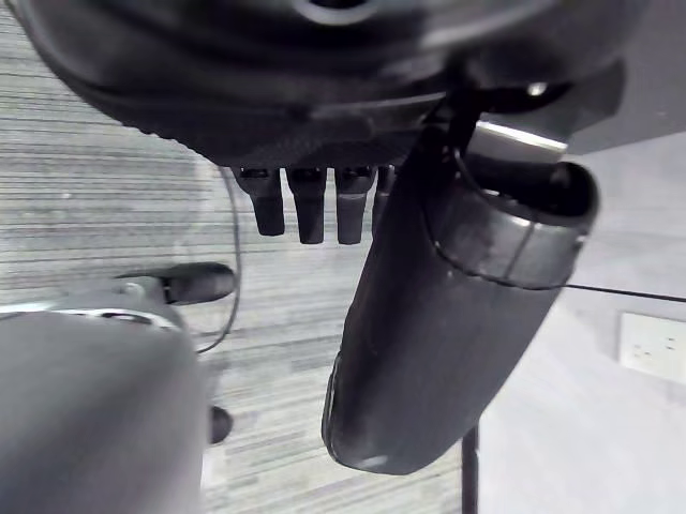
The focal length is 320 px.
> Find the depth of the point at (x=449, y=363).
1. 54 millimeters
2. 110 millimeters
1
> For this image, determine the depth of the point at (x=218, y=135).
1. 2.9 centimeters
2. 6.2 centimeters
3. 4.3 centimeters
2
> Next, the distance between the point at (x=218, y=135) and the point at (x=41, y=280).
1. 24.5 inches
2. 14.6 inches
1
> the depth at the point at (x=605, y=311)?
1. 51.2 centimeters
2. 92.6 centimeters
1
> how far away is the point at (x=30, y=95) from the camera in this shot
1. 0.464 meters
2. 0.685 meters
1
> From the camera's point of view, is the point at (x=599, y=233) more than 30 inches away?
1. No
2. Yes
1
